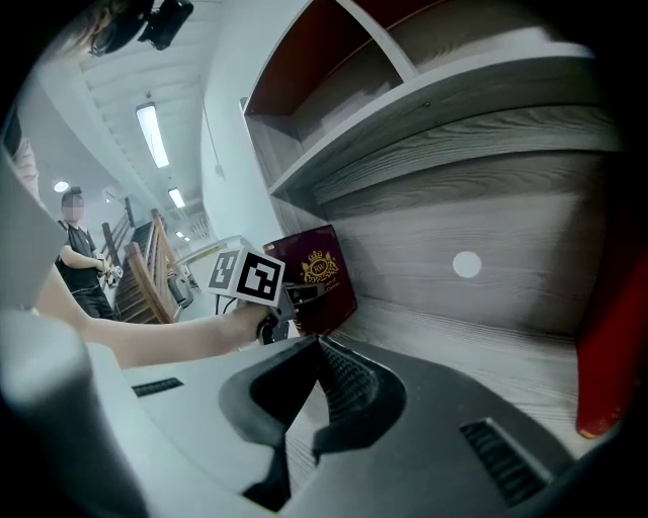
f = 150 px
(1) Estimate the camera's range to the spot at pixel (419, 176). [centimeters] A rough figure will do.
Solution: About 20 centimeters.
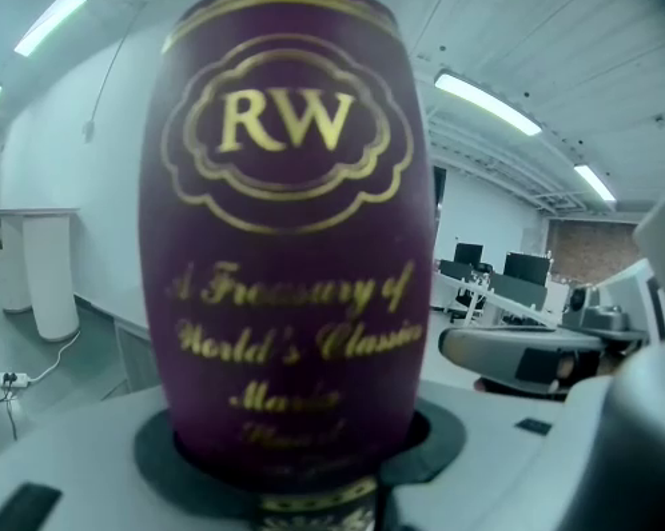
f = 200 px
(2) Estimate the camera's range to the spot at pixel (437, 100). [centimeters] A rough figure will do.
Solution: About 263 centimeters.
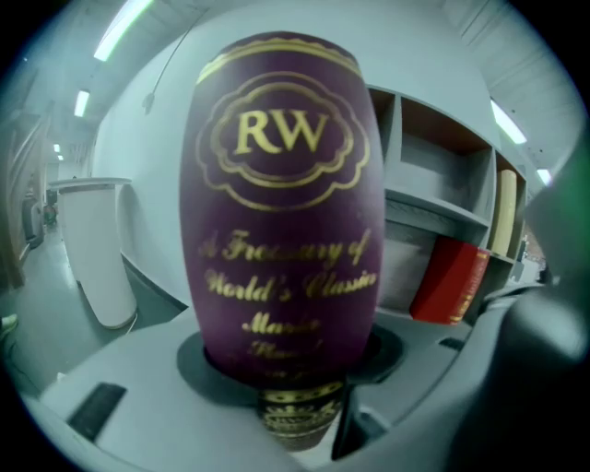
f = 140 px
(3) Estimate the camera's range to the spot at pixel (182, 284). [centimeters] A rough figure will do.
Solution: About 60 centimeters.
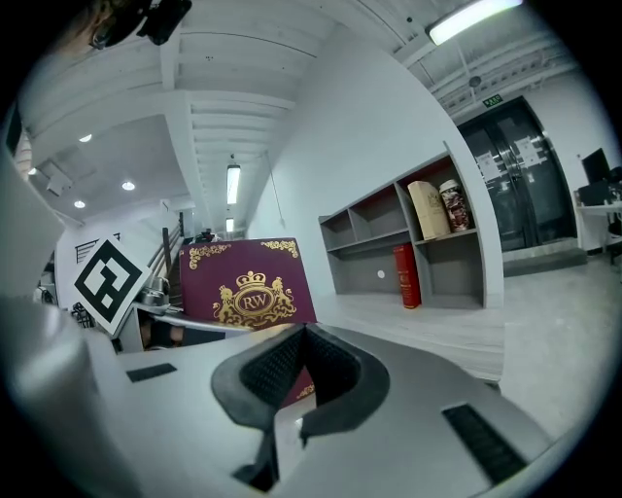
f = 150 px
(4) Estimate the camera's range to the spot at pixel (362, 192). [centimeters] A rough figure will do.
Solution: About 87 centimeters.
